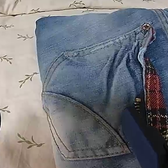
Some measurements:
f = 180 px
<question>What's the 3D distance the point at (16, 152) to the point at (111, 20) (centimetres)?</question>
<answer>16.4 cm</answer>
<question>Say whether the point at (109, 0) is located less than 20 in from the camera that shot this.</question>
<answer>Yes</answer>
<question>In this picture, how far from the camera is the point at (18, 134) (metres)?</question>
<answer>0.164 m</answer>
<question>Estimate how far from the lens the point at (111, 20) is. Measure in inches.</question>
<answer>7.0 in</answer>
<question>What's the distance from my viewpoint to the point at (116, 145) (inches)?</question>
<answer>4.8 in</answer>
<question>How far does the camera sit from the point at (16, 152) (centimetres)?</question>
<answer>15.4 cm</answer>
